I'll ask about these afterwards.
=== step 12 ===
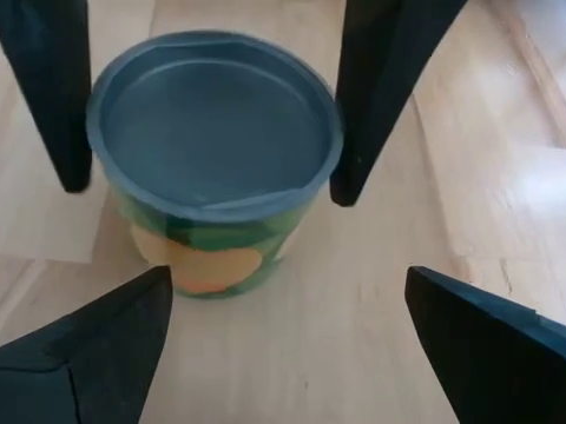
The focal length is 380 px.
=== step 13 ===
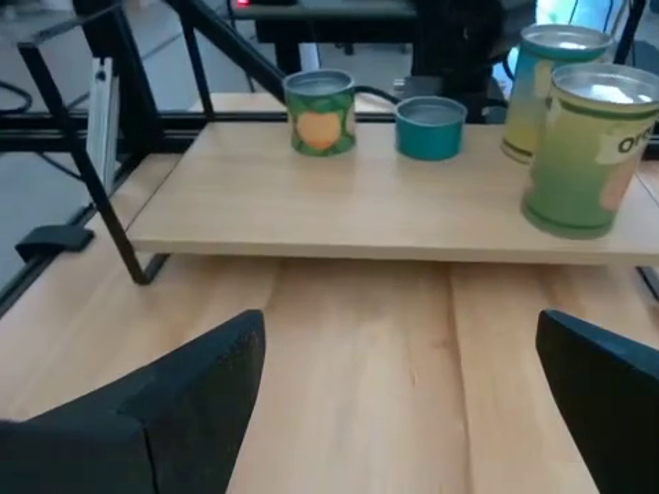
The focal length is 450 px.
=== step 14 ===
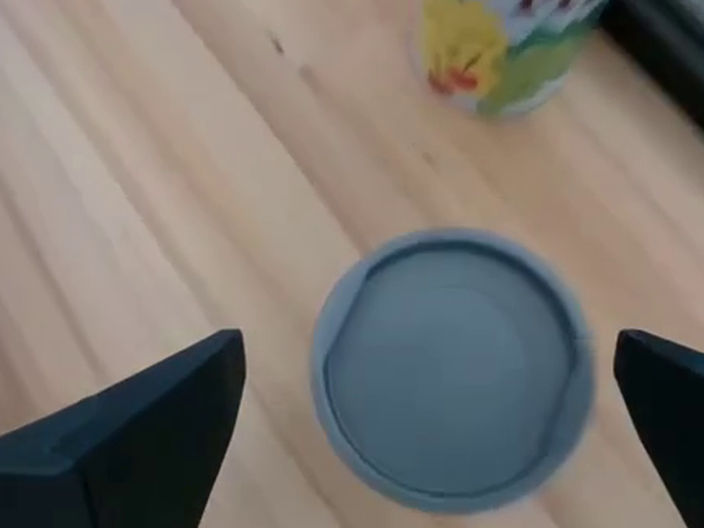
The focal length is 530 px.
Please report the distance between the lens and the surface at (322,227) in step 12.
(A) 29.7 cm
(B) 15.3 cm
(B)
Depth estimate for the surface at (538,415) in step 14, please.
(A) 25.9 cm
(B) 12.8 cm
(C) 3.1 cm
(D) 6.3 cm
(B)
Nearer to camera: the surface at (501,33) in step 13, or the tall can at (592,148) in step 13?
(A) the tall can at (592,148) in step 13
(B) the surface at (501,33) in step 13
(A)
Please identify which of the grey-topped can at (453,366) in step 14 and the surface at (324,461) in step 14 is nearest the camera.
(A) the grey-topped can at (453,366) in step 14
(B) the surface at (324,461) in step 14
(A)
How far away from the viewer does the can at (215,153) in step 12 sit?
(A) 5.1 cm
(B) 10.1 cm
(B)
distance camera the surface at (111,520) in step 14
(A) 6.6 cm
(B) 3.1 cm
(A)
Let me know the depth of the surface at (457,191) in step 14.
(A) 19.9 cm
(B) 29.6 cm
(A)
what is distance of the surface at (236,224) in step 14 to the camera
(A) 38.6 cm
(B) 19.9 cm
(B)
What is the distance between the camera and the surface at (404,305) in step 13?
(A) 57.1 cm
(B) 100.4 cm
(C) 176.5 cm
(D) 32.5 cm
(D)
